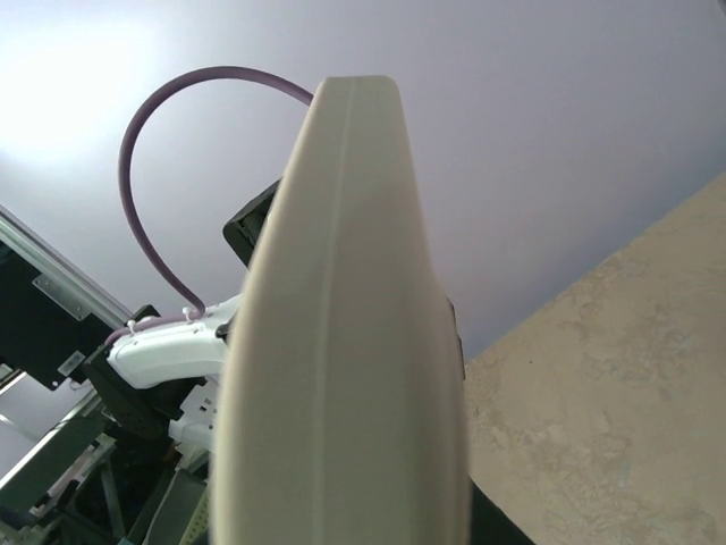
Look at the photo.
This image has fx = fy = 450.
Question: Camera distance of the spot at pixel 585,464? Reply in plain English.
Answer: Along the camera's viewing axis, the spot at pixel 585,464 is 46.4 centimeters out.

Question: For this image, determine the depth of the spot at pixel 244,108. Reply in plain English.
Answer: The distance from the camera to the spot at pixel 244,108 is 66.4 centimeters.

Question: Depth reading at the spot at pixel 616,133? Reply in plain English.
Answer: The spot at pixel 616,133 sits 66.2 centimeters from the camera.

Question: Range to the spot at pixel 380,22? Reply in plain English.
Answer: The spot at pixel 380,22 has a depth from the camera of 61.5 centimeters.

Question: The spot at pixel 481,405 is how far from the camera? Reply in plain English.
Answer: The spot at pixel 481,405 lies at roughly 65.1 centimeters from the camera.

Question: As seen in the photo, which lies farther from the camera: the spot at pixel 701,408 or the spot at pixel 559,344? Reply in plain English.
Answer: Seen from the camera, of the spot at pixel 701,408 and the spot at pixel 559,344 the further one is the spot at pixel 559,344.

